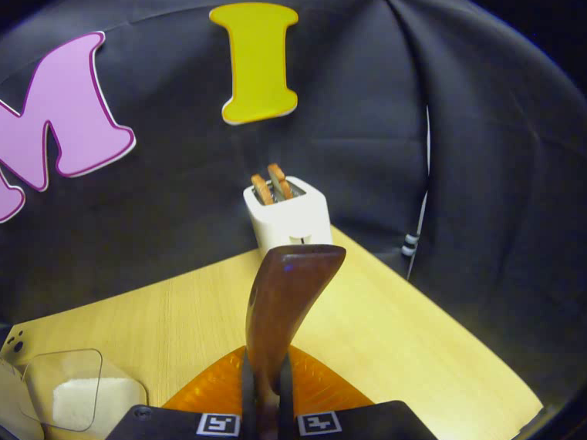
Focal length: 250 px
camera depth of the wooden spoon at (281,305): 8.2 cm.
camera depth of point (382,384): 22.3 cm.
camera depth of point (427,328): 28.6 cm.
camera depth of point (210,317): 39.0 cm.
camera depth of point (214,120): 39.1 cm.
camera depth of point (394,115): 46.8 cm.
